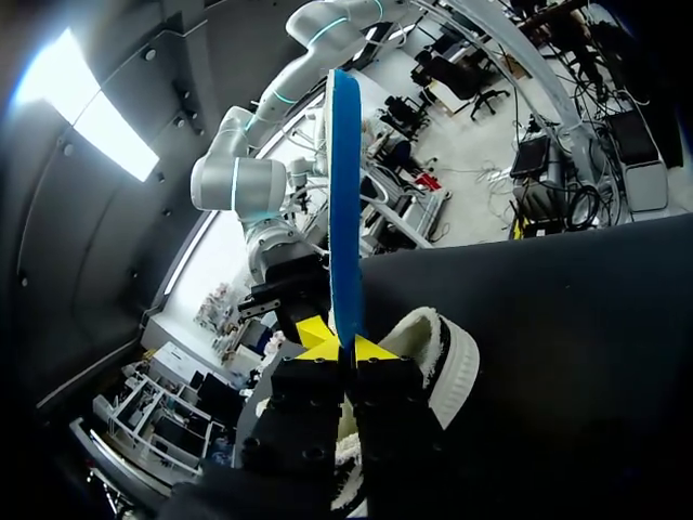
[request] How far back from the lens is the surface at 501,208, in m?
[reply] Roughly 1.245 metres from the viewpoint.
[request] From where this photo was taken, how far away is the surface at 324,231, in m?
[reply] Depth: 1.328 metres.
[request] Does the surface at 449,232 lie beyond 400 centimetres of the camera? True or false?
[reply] false
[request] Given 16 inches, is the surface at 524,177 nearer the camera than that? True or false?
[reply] false
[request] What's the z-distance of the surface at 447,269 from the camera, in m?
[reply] 0.247 metres, roughly.
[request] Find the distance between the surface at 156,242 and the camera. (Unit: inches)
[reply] It's about 133.0 inches away.
